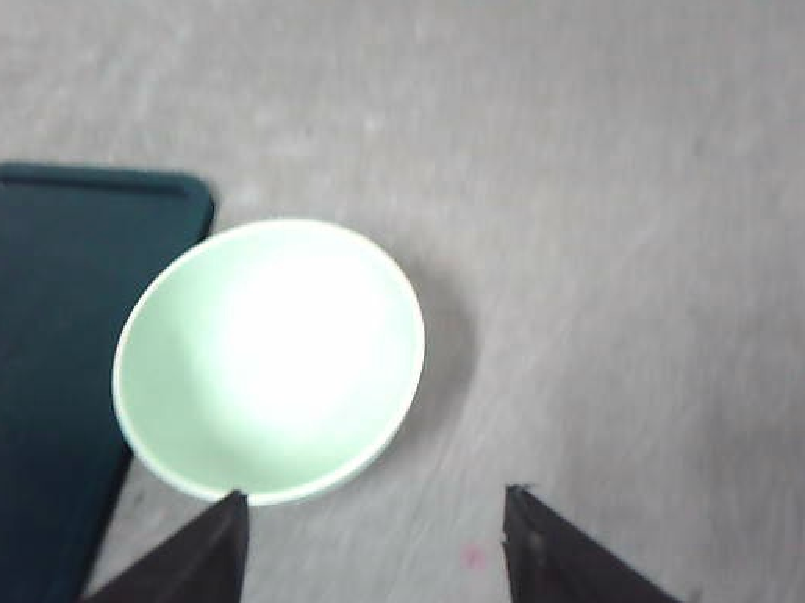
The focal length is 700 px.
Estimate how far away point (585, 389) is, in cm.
33.6
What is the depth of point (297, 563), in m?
0.315
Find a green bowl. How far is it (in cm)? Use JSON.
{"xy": [268, 366], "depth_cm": 36.6}
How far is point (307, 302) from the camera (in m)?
0.376
